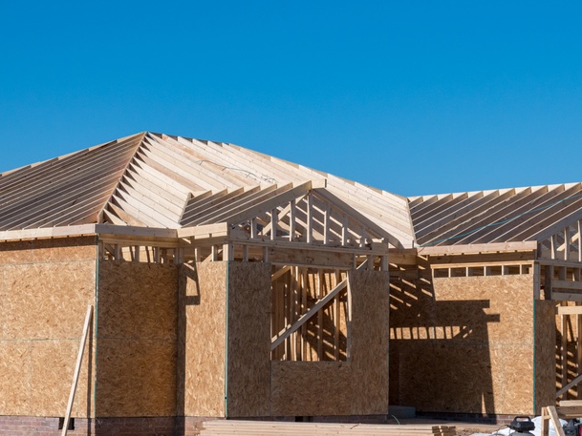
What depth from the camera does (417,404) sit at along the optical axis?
2296cm

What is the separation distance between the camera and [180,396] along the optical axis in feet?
63.0

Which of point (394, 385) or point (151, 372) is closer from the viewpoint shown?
point (151, 372)

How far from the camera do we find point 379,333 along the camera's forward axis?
66.6 ft

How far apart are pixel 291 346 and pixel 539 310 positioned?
4.51 metres

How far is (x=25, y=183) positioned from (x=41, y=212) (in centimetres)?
387

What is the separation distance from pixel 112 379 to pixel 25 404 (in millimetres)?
1544

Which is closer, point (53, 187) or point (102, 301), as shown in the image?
point (102, 301)

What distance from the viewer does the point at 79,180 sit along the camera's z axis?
75.9 feet

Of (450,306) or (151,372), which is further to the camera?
(450,306)

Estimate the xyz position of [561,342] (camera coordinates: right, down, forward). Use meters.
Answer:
(5.24, 2.41, 23.93)

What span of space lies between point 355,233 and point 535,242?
3172mm

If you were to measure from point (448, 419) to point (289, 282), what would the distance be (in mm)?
3847

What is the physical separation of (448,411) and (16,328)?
7.97 m

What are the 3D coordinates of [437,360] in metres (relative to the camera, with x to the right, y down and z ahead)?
(2.68, 2.61, 22.62)

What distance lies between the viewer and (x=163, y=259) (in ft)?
64.4

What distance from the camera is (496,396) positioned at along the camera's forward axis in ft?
71.2

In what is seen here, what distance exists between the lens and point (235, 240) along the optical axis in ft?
60.9

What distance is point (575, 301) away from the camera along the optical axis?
73.2 ft

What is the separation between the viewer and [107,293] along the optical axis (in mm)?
18616

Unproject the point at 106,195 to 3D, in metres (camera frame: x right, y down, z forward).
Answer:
(-3.11, -0.39, 20.96)
